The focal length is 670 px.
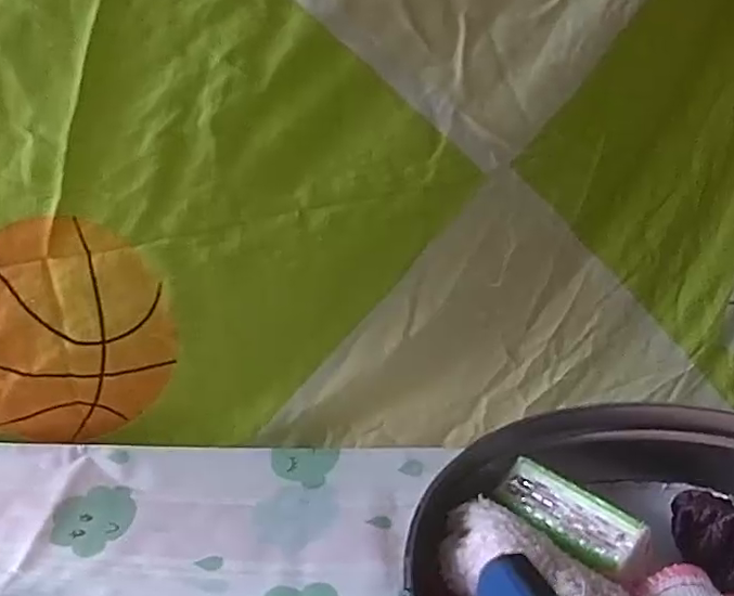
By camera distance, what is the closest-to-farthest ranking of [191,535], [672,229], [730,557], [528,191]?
1. [730,557]
2. [191,535]
3. [528,191]
4. [672,229]

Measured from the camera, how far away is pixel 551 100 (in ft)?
1.14

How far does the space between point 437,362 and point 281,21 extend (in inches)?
8.41

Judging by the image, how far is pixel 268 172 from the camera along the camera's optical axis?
13.02 inches

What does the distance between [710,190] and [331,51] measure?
26.0cm

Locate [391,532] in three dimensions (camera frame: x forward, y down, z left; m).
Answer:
(0.318, 0.116, -0.016)

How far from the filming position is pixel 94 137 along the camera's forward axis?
30.8 cm

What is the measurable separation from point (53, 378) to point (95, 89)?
0.17 meters

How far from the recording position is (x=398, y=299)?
1.237 feet

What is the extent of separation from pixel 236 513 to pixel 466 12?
0.951ft

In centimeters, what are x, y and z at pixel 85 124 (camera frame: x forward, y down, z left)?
(30.6, -9.1, 13.8)

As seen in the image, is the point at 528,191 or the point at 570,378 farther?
the point at 570,378

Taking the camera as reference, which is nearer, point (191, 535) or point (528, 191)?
point (191, 535)

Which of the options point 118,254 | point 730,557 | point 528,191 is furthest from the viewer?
point 528,191

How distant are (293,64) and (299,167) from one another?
0.174 ft

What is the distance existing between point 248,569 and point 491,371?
0.20m

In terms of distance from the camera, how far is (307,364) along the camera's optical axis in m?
0.38

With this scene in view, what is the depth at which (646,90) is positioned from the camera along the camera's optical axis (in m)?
0.36

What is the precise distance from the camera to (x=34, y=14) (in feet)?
0.94

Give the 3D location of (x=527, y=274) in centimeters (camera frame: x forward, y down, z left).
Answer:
(39.0, -1.5, -9.7)

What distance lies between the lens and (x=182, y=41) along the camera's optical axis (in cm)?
30.5

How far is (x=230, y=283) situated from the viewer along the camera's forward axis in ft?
1.14

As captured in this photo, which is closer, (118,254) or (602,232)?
(118,254)
